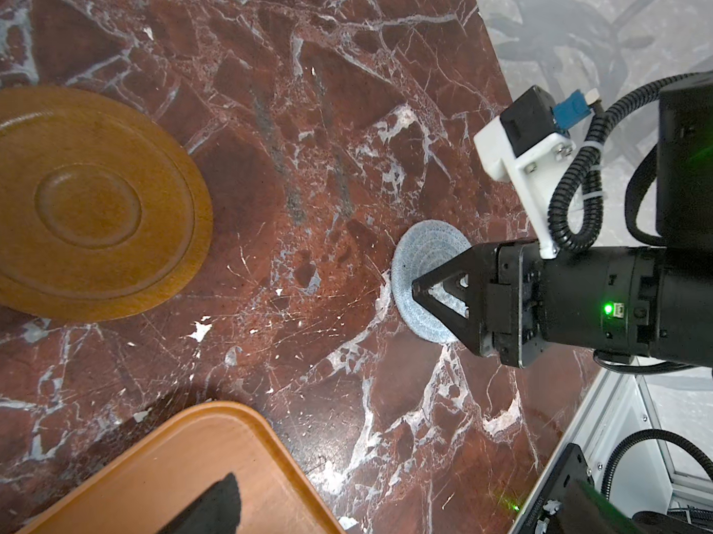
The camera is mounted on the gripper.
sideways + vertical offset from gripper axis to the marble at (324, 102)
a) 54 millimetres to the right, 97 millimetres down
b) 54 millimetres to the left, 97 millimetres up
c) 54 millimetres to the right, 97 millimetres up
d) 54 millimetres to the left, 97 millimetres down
b) 54 millimetres to the left, 97 millimetres up

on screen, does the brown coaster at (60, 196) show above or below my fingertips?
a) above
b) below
a) above

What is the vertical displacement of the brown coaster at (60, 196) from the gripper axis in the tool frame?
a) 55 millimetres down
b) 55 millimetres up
b) 55 millimetres up

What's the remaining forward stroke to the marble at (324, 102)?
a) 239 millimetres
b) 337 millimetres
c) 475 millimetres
a) 239 millimetres

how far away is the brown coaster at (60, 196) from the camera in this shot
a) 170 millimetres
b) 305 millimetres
a) 170 millimetres

